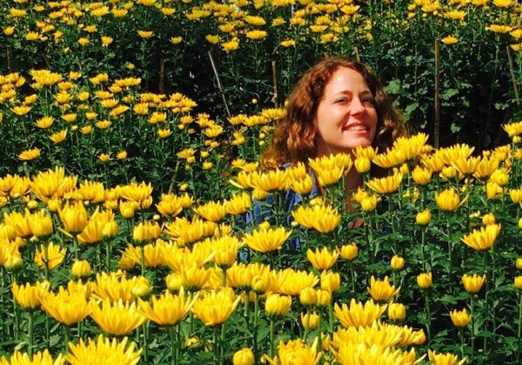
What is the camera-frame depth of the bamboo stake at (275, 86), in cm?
644.5
